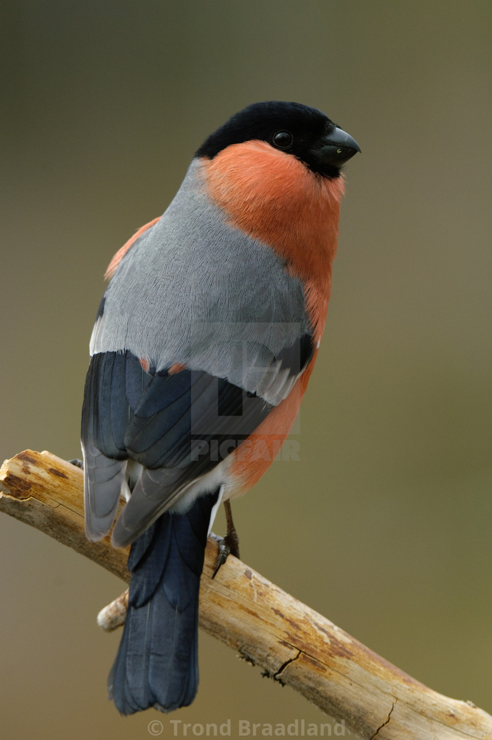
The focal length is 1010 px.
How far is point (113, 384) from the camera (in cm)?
22.7
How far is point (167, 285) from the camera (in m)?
0.241
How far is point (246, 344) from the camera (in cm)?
23.7
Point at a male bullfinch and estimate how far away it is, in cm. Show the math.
Location: (206, 368)
Edge pixels: (117, 705), (277, 101)
Size in the image = sqrt((277 - 117)**2 + (705 - 101)**2) = 625 px
Physical size ~ 14.7 cm
Distance from the camera = focal length * physical size / size in the image = 1010 * 14.7 / 625 = 23.8 cm
